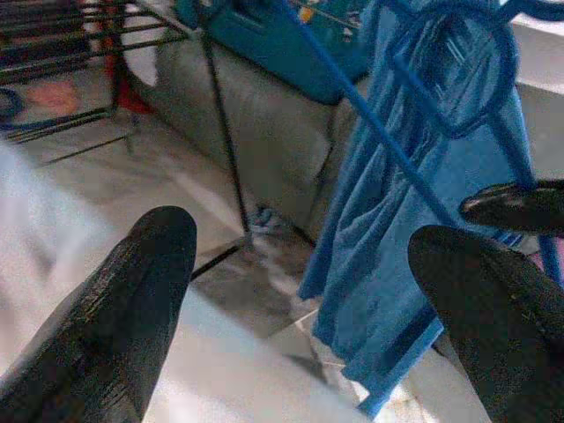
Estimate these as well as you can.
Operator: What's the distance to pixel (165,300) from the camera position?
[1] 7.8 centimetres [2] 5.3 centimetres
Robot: 1
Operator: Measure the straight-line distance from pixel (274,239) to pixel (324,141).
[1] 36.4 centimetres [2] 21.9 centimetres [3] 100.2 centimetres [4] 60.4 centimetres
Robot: 1
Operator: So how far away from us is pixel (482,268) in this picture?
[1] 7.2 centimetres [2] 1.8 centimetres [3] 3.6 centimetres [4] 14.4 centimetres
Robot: 1
